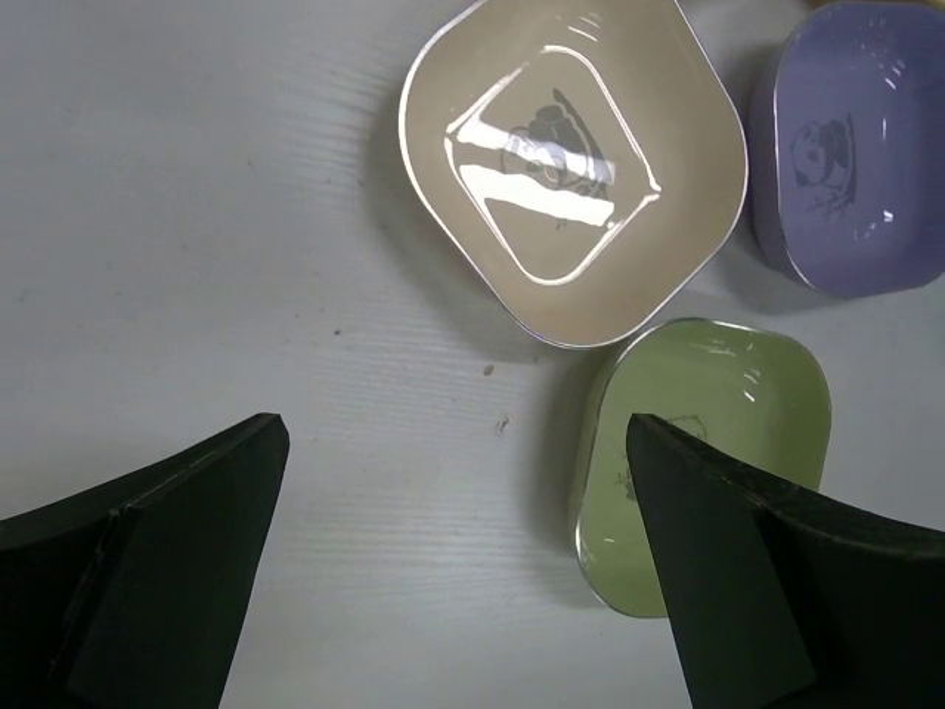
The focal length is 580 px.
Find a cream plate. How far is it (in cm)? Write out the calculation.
Location: (572, 141)
Edge pixels: (456, 245), (701, 50)
Span in the image = √((701 - 456)² + (245 - 50)²) = 313 px
Physical span ≈ 13.5 cm
Distance = focal length · physical span / span in the image = 580 · 13.5 / 313 = 25.0 cm
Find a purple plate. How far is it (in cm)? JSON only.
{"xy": [848, 104], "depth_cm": 32.0}
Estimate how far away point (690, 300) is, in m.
0.300
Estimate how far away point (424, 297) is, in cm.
25.1
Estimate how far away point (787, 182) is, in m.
0.312
